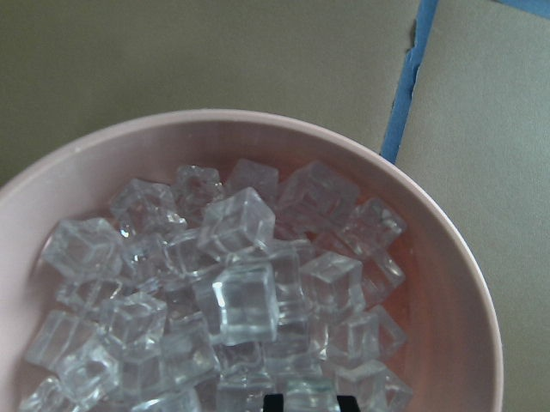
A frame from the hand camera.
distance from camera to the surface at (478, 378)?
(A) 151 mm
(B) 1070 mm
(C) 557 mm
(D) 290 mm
A
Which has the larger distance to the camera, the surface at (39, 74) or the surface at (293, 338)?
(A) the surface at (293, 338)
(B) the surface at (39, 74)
B
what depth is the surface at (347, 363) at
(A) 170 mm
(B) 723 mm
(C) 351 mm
A
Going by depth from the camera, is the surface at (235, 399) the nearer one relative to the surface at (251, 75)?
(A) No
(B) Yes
B
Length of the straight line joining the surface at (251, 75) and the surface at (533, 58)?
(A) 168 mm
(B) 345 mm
A
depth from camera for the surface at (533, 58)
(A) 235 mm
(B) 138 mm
A
